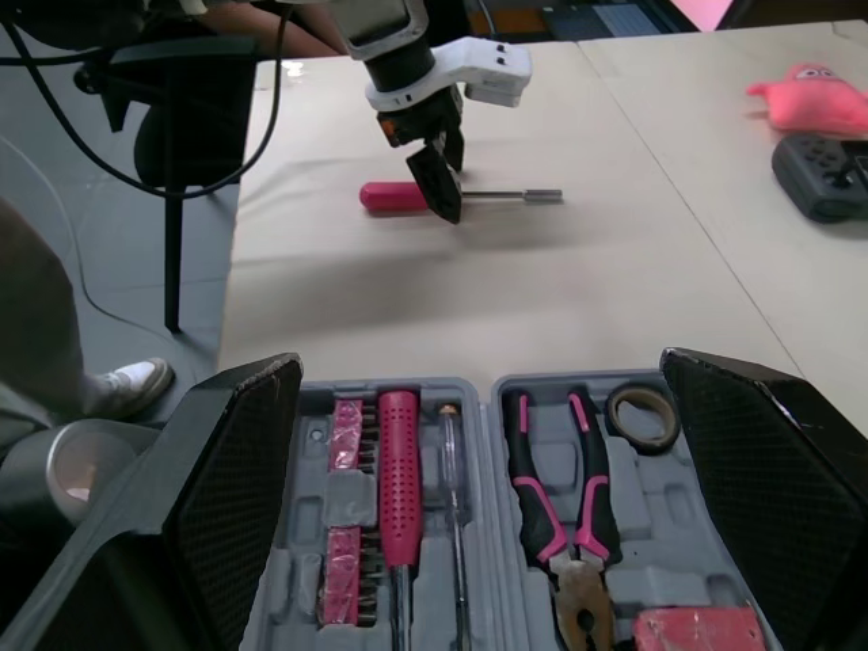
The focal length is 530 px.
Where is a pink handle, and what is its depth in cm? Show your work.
Pixel: (399, 406)
Edges: (399, 391), (401, 564)
Size in the image = √((401 − 399)² + (564 − 391)²) = 173 px
True size ≈ 9.8 cm
Depth = focal length × true size / size in the image = 530 × 9.8 / 173 = 30.0 cm
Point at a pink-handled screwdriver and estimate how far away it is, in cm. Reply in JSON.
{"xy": [384, 195], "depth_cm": 44.4}
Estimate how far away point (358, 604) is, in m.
0.255
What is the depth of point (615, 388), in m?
0.328
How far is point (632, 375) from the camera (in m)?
0.330
